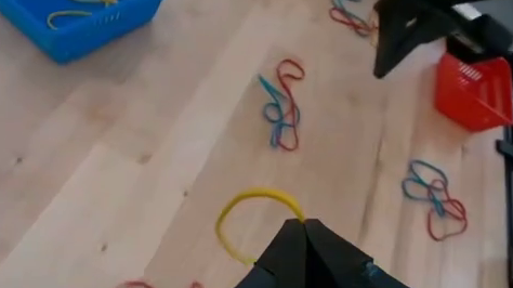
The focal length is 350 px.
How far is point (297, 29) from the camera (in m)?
0.49
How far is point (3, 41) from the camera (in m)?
0.32
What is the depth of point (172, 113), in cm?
35.9
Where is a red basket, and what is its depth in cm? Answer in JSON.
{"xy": [473, 99], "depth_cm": 50.4}
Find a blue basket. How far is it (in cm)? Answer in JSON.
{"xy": [64, 42], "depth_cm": 30.1}
